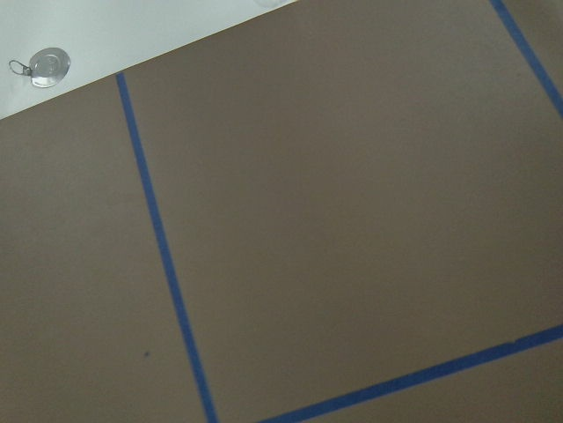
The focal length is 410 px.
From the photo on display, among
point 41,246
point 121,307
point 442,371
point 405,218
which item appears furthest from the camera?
point 41,246

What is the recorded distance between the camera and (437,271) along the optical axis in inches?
14.30

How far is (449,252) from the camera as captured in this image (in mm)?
365

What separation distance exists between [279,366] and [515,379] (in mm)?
197

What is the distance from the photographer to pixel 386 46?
1.387 feet

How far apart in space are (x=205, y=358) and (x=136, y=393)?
0.241 feet

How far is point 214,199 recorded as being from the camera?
1.360 ft

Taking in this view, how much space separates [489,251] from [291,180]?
7.53 inches

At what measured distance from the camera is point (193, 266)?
0.402 metres

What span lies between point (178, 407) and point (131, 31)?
1.725 feet

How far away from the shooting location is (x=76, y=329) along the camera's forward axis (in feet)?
1.332

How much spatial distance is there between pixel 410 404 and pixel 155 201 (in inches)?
12.09

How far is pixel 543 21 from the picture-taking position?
40.2 centimetres

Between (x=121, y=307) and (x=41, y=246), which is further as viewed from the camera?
(x=41, y=246)

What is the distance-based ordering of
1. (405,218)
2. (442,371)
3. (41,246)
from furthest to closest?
(41,246)
(405,218)
(442,371)

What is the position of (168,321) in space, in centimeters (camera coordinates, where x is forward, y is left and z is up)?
(39.3, 10.9, -10.4)

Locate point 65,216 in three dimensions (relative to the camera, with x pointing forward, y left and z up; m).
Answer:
(0.438, 0.232, -0.003)

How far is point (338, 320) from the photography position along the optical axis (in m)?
0.368

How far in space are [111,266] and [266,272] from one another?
0.162m

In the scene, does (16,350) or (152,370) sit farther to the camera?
(16,350)

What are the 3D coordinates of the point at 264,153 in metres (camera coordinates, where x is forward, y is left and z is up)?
(0.417, 0.018, 0.061)

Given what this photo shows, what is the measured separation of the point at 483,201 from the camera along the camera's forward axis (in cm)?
37.1
